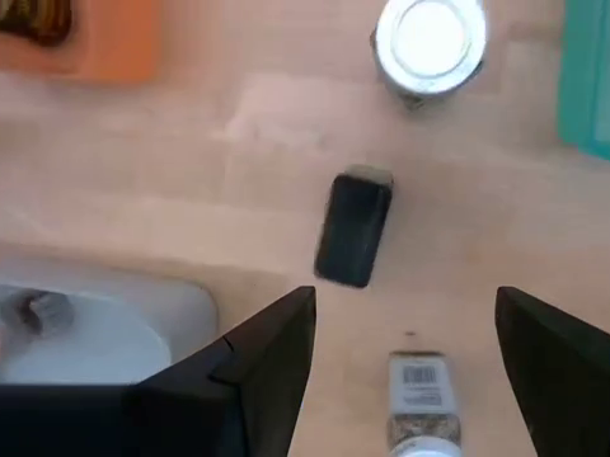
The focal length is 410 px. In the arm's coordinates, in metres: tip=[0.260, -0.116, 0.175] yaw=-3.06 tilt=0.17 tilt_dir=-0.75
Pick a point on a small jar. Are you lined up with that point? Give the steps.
Small jar: at (425, 423)
Where the gripper would land: (413, 196)
Error right in the image ≈ 0.011 m
Error up in the image ≈ -0.118 m
Image right, in the arm's axes = (cos(yaw), sin(yaw)) = (cos(-3.06), sin(-3.06)) = (-0.997, -0.082)
Image up, in the arm's axes = (-sin(yaw), cos(yaw)) = (0.082, -0.997)
Move = error right * image right + error up * image up = 0.011 * (-0.997, -0.082) + (-0.118) * (0.082, -0.997) = (-0.021, 0.117) m
New position = tip + move = (0.260, -0.116) + (-0.021, 0.117) = (0.239, 0.001) m
Distance to move = sqrt((-0.021)^2 + 0.117^2) = 0.119 m
Lined up (within 0.02 m)? 0.119 >= 0.02, so no
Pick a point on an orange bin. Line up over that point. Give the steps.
Orange bin: at (108, 50)
Where the gripper would land: (413, 196)
Error right in the image ≈ -0.188 m
Error up in the image ≈ 0.093 m
Image right, in the arm's axes = (cos(yaw), sin(yaw)) = (cos(-3.06), sin(-3.06)) = (-0.997, -0.082)
Image up, in the arm's axes = (-sin(yaw), cos(yaw)) = (0.082, -0.997)
Move = error right * image right + error up * image up = -0.188 * (-0.997, -0.082) + 0.093 * (0.082, -0.997) = (0.195, -0.077) m
New position = tip + move = (0.260, -0.116) + (0.195, -0.077) = (0.455, -0.193) m
Distance to move = sqrt(0.195^2 + (-0.077)^2) = 0.210 m
Lined up before moving (within 0.02 m)? 0.210 >= 0.02, so no
